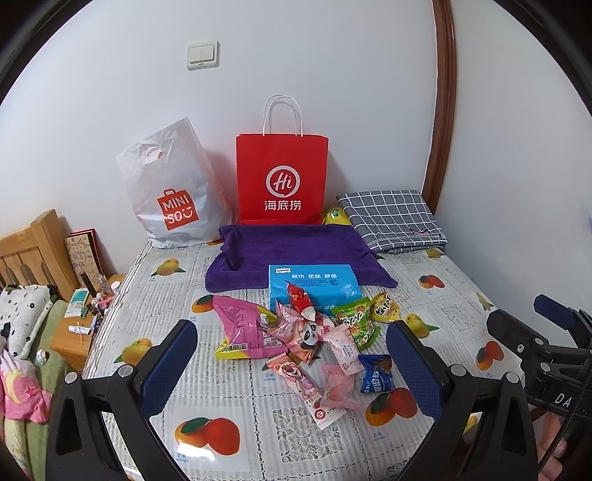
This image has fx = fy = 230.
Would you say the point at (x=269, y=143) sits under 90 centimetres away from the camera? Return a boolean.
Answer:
true
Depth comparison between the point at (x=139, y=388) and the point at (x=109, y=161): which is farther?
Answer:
the point at (x=109, y=161)
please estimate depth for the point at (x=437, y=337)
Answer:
roughly 33.8 centimetres
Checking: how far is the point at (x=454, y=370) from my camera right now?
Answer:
roughly 6.1 centimetres
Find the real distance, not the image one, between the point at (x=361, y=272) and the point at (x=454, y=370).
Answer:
roughly 40.2 centimetres
